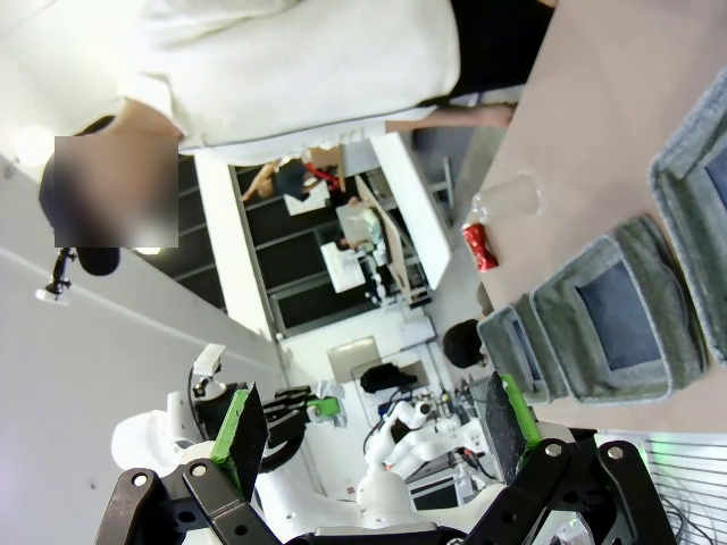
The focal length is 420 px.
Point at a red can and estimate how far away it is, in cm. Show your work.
Pixel: (478, 239)
Endpoints: (469, 222), (489, 268)
Size in the image = √((489 − 469)² + (268 − 222)²) = 50 px
True size ≈ 12.3 cm
Depth = focal length × true size ÷ size in the image = 420 × 12.3 ÷ 50 = 103.3 cm
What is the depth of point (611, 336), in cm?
58.6
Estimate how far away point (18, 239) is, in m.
1.517
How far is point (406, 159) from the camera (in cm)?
218.8
